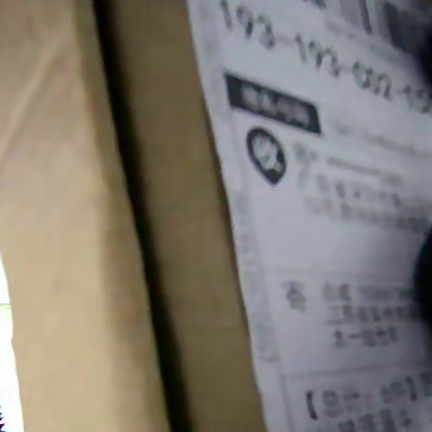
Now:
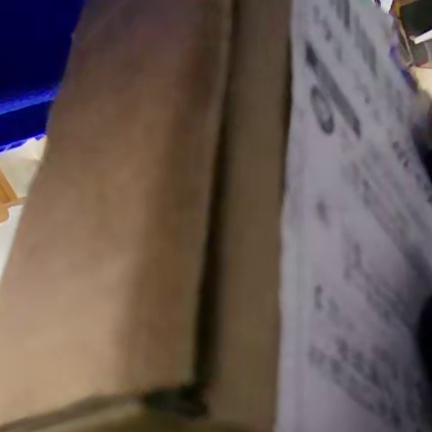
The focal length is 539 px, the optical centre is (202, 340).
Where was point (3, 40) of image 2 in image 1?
out of view
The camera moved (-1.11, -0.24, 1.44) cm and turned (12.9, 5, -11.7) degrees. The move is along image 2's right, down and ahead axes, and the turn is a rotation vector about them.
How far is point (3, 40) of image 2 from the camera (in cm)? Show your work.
Match in image 1: out of view, so can't triangulate
Depth by eye: about 23.7 cm
